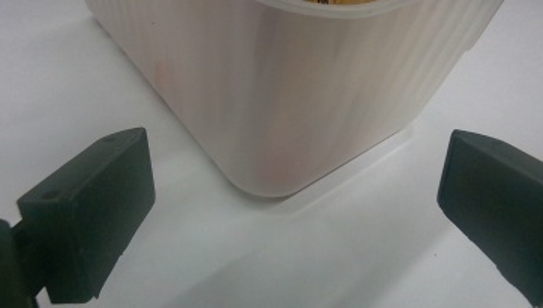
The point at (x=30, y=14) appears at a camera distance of 9.1 inches.
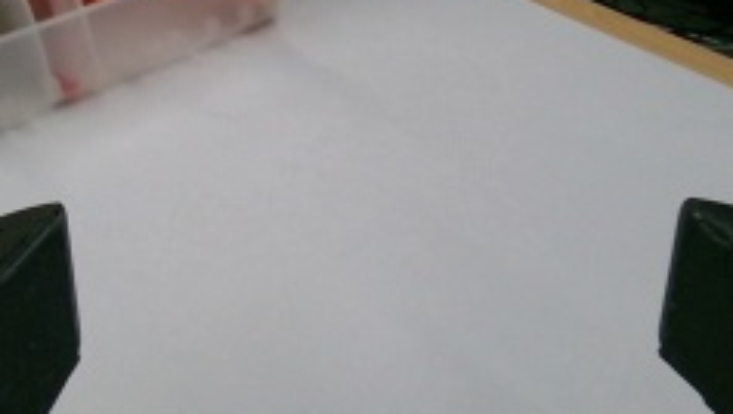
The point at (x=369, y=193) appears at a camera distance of 12.2 inches.
